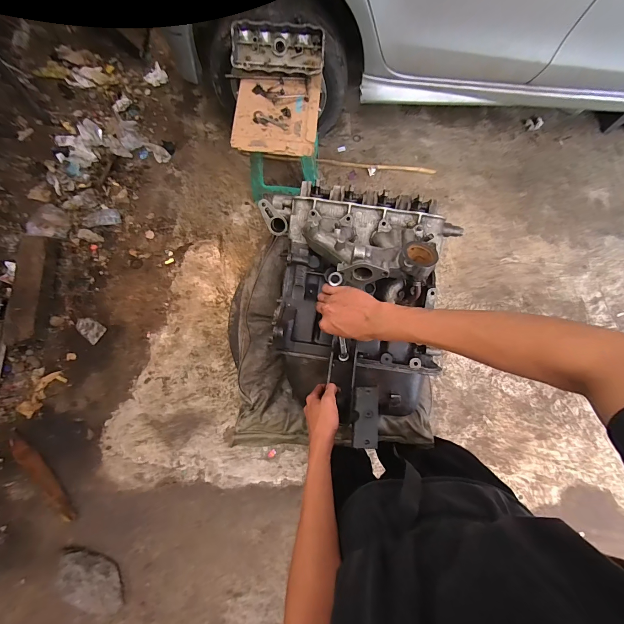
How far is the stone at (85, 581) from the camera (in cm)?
110.4
